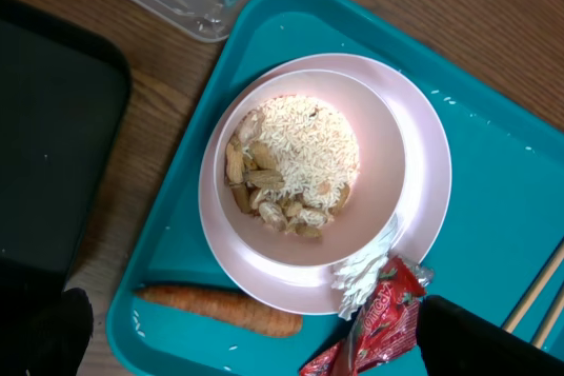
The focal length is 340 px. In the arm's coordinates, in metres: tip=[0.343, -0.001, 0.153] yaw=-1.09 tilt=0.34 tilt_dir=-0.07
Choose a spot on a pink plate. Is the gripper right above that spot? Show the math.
Pink plate: pixel (290, 288)
Going straight down, the gripper lands at: (220, 214)
Offset right in the picture ≈ 0.057 m
Offset up in the picture ≈ -0.069 m
Picture right, in the arm's axes = (cos(yaw), sin(yaw)) = (cos(-1.09), sin(-1.09)) = (0.462, -0.887)
Picture up, in the arm's axes = (-sin(yaw), cos(yaw)) = (0.887, 0.462)
Move = offset right × picture right + offset up × picture up = 0.057 × (0.462, -0.887) + (-0.069) × (0.887, 0.462) = (-0.035, -0.082) m
Target = tip + move = (0.343, -0.001) + (-0.035, -0.082) = (0.308, -0.083) m
Length of the move = √((-0.035)² + (-0.082)²) = 0.089 m
Lined up (within 0.02 m)? 0.089 ≥ 0.02, so no
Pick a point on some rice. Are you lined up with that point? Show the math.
Rice: pixel (307, 134)
Going straight down, the gripper lands at: (220, 214)
Offset right in the picture ≈ 0.062 m
Offset up in the picture ≈ 0.047 m
Picture right, in the arm's axes = (cos(yaw), sin(yaw)) = (cos(-1.09), sin(-1.09)) = (0.462, -0.887)
Picture up, in the arm's axes = (-sin(yaw), cos(yaw)) = (0.887, 0.462)
Move = offset right × picture right + offset up × picture up = 0.062 × (0.462, -0.887) + 0.047 × (0.887, 0.462) = (0.070, -0.033) m
Target = tip + move = (0.343, -0.001) + (0.070, -0.033) = (0.413, -0.034) m
Length of the move = √(0.070² + (-0.033)²) = 0.077 m
Lined up (within 0.02 m)? 0.077 ≥ 0.02, so no
